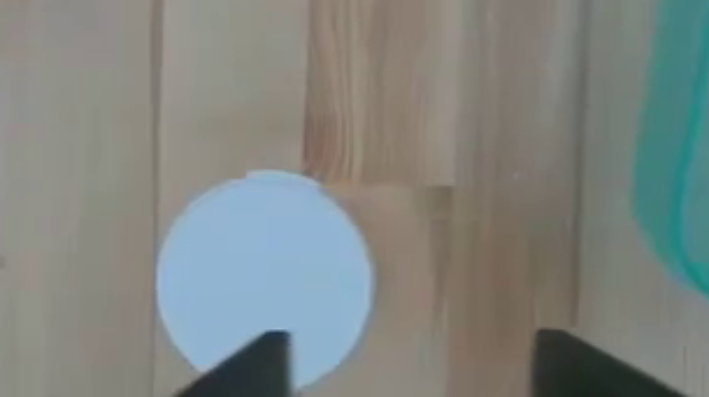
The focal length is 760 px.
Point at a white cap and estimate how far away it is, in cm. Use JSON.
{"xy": [263, 258], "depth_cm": 15.8}
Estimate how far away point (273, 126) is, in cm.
22.7
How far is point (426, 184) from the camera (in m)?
0.222
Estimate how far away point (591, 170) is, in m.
0.217
